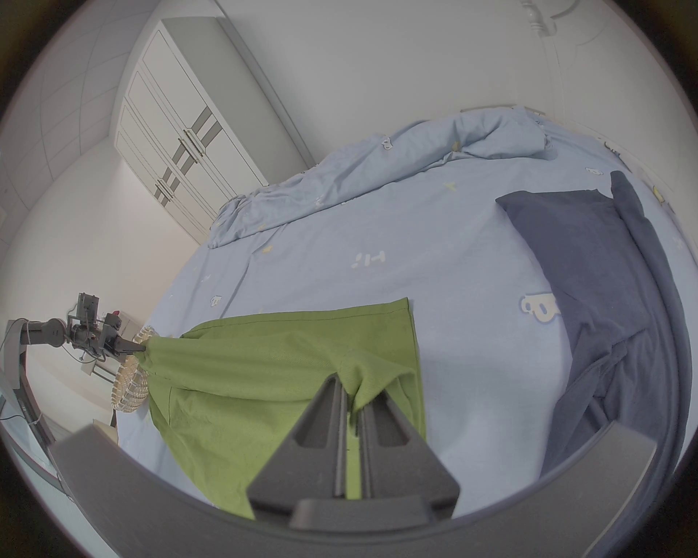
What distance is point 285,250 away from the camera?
16.14 inches

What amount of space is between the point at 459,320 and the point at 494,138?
468mm

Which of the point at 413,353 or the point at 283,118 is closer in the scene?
the point at 413,353

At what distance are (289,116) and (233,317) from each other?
1508 millimetres

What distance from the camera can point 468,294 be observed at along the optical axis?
17.5 centimetres

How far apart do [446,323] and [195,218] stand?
2202 millimetres

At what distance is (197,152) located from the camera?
0.91 meters

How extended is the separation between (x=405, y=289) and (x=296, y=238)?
0.996 feet

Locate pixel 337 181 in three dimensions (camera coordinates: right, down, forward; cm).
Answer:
(-2.5, -25.4, 45.0)

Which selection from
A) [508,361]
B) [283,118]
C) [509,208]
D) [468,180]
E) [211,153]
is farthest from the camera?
[283,118]

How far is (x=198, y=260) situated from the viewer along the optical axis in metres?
0.80

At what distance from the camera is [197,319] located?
0.40 meters

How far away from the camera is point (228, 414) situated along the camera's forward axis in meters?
0.18

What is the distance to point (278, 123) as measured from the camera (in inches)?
42.93

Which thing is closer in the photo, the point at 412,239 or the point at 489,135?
the point at 412,239

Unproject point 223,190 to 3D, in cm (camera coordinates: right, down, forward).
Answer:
(-93.5, -67.2, 117.1)

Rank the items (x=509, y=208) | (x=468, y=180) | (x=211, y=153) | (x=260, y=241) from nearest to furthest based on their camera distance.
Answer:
(x=509, y=208) → (x=468, y=180) → (x=260, y=241) → (x=211, y=153)

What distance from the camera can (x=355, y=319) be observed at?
0.703ft

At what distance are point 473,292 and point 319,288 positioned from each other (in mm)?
203

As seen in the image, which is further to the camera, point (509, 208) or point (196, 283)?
point (196, 283)

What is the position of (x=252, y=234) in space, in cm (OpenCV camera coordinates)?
(-33.4, -15.7, 60.4)

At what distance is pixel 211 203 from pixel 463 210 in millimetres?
1788

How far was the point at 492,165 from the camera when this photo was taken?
304 millimetres
